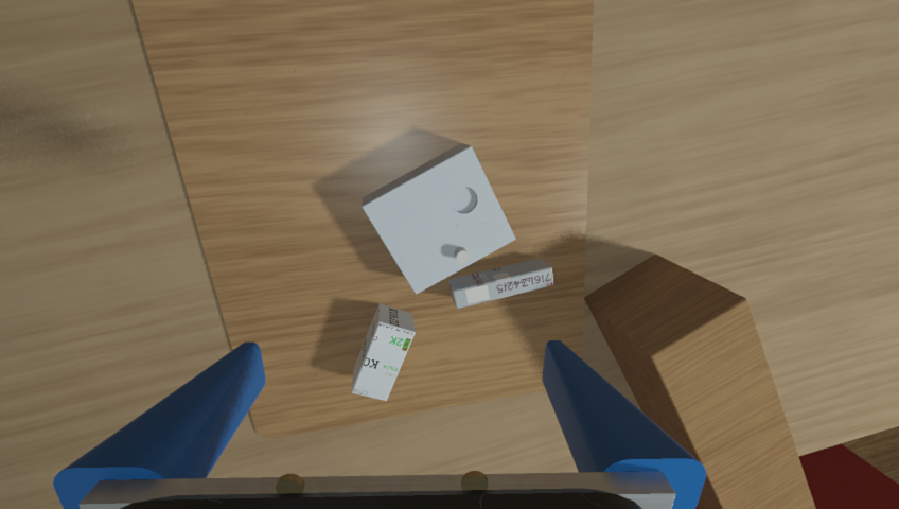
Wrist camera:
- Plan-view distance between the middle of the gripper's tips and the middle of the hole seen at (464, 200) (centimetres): 5.1
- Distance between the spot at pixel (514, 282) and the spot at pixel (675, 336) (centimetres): 10.4
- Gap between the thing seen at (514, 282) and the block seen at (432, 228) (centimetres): 1.5
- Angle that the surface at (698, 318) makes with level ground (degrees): 90
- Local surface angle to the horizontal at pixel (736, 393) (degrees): 0
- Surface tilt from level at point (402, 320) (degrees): 90
